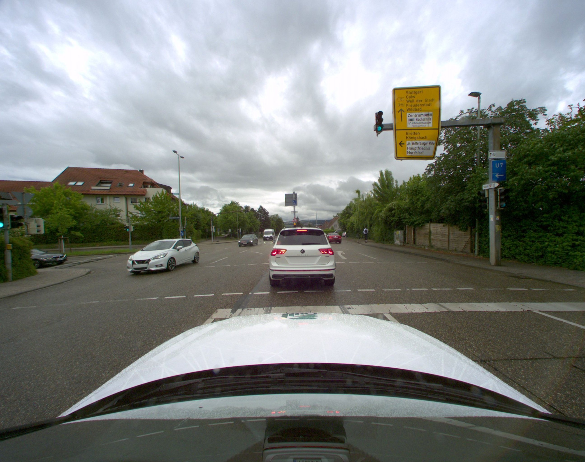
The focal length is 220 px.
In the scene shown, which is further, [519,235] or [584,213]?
[519,235]

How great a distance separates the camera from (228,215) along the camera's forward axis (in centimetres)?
5921

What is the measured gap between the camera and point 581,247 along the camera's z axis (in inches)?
305

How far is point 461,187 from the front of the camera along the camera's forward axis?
12.3 metres

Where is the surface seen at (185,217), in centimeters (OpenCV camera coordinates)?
(-1750, -193, 3457)

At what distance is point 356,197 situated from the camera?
4038 cm

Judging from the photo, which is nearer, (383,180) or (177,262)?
(177,262)

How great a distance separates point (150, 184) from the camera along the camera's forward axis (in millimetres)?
44135

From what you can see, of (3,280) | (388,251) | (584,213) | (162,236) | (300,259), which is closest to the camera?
(300,259)

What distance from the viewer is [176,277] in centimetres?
822

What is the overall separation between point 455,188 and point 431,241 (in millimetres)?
5396

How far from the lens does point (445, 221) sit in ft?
56.9

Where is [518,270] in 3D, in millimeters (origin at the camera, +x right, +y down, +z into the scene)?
(8253, 1507, 8132)

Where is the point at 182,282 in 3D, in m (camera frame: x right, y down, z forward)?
(-3.78, 1.72, 7.24)

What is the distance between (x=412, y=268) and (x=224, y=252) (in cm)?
1433

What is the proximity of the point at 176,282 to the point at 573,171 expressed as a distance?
13363mm

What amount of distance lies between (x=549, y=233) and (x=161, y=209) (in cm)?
4040

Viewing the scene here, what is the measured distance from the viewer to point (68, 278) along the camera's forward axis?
920 centimetres

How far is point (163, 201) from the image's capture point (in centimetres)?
3557

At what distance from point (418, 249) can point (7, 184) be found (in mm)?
64371

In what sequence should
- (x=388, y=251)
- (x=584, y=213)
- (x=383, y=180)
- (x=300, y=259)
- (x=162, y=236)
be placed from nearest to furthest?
1. (x=300, y=259)
2. (x=584, y=213)
3. (x=388, y=251)
4. (x=383, y=180)
5. (x=162, y=236)

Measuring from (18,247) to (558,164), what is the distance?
2098 centimetres

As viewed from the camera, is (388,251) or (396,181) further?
(396,181)
